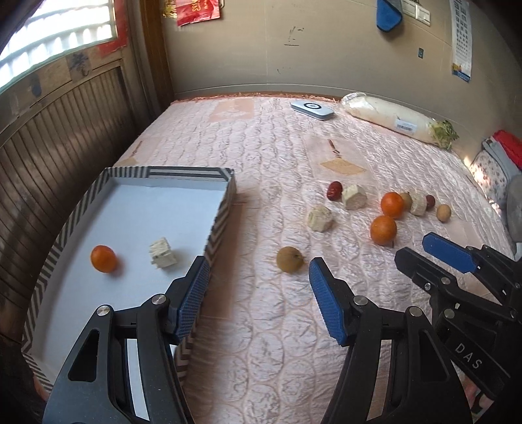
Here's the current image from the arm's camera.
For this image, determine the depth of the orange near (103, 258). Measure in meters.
0.163 meters
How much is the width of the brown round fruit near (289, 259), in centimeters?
2.6 centimeters
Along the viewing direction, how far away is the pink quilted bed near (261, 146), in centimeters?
32.4 centimeters
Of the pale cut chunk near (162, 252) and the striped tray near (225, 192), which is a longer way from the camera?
The striped tray
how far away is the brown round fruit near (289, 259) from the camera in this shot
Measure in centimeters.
17.2 centimeters
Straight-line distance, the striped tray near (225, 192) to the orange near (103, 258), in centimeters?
15.2 centimeters
